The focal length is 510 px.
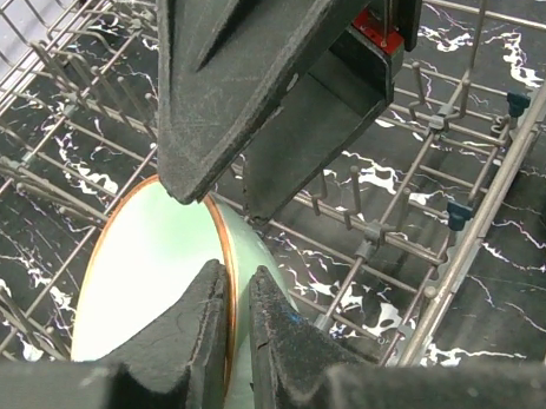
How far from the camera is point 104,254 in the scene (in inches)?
7.47

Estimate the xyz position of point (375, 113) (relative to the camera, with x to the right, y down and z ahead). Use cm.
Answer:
(4.4, -3.9, 22.6)

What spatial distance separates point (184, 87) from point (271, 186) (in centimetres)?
9.3

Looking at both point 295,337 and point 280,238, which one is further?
point 280,238

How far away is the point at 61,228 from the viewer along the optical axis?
0.451 m

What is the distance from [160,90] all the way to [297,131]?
9.4cm

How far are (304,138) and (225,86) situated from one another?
3.63 inches

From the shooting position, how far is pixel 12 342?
404 mm

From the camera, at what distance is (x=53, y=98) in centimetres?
53.6

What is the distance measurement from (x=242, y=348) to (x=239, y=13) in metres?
0.087

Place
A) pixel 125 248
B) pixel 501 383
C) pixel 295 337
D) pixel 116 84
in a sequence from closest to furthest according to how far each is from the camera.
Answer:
pixel 501 383 < pixel 295 337 < pixel 125 248 < pixel 116 84

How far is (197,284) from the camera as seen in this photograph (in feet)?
0.402

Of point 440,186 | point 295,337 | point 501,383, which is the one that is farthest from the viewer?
point 440,186

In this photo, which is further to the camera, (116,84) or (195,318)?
(116,84)

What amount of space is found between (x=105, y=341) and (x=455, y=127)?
1.115ft

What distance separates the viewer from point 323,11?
12.2 centimetres

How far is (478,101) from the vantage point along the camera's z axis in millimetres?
439

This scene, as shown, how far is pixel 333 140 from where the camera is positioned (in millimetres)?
223

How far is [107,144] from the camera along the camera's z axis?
488 mm

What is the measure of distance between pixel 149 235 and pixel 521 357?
270 mm

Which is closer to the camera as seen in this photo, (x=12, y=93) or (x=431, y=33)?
(x=431, y=33)

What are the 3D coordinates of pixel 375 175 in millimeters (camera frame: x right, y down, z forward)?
(83, -24, 421)

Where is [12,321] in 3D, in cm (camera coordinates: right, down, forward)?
(-21.5, 9.6, 40.6)
